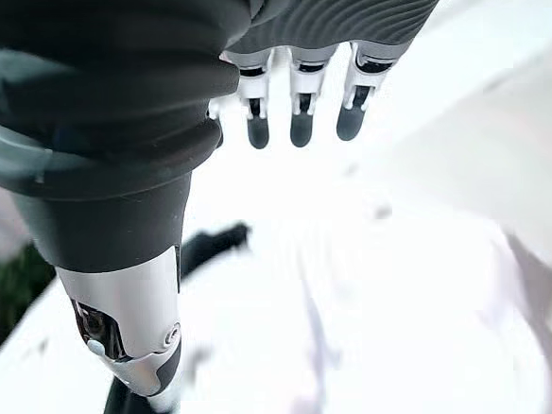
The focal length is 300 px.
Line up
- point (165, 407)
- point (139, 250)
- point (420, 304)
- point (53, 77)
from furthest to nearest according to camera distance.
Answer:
1. point (420, 304)
2. point (165, 407)
3. point (139, 250)
4. point (53, 77)

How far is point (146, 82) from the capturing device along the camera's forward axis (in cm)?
4.7

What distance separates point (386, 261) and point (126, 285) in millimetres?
267

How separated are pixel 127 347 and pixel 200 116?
0.200ft

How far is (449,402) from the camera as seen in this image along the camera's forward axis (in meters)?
0.198

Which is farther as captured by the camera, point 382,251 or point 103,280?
point 382,251

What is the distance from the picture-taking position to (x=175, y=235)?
71 mm

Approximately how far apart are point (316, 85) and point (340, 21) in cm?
5.9

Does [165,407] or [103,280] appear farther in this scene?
[165,407]

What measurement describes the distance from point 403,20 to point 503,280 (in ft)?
0.717

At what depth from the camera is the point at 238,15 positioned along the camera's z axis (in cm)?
6.2

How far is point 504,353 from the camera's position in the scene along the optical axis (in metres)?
0.201

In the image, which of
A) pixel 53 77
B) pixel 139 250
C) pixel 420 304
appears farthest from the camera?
pixel 420 304

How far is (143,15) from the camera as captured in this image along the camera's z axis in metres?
0.044

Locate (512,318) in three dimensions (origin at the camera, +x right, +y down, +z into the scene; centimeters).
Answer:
(16.2, 7.6, 21.3)

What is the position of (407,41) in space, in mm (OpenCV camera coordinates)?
(45, -57, 109)

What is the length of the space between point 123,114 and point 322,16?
0.073m

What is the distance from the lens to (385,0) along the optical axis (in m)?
0.087

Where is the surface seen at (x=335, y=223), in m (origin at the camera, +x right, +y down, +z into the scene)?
(0.072, 0.020, 0.367)

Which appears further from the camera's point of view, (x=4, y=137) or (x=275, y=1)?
(x=275, y=1)

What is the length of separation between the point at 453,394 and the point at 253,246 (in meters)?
0.202

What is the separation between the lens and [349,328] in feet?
0.860

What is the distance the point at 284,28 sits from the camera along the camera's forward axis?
96mm
